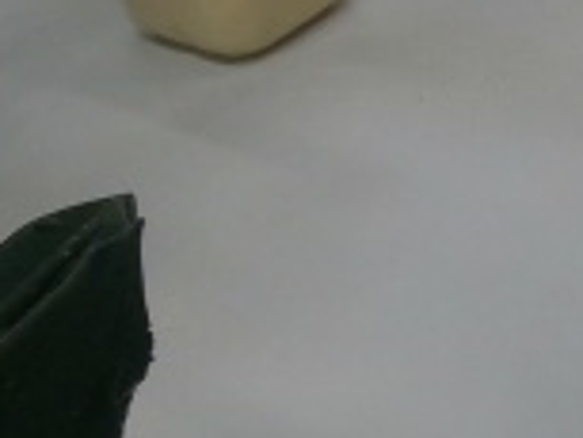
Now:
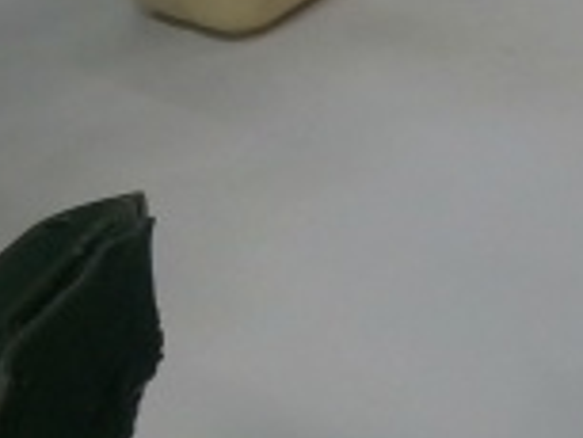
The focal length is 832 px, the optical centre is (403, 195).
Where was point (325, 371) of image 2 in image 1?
[321, 391]
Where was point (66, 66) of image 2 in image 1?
[67, 89]
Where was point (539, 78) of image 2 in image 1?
[533, 100]
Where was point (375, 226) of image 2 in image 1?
[370, 247]
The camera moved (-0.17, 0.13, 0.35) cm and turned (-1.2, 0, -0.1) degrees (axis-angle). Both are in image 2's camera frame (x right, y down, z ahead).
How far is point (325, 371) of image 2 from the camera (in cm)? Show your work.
Match in image 1: (321, 391)
Lens distortion: small
Corrected for the turn = (321, 391) rotated by (1.2, 0, 0.1) degrees = (321, 373)
Shift in x = 321 − 325 = -4 px, too small to triangulate
Estimated depth ≈ 21.0 cm
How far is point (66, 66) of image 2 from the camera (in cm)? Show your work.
Match in image 1: (67, 89)
Lens distortion: small
Corrected for the turn = (67, 89) rotated by (1.2, 0, 0.1) degrees = (66, 71)
Shift in y = 71 − 66 = 5 px, too small to triangulate
Estimated depth ≈ 34.5 cm
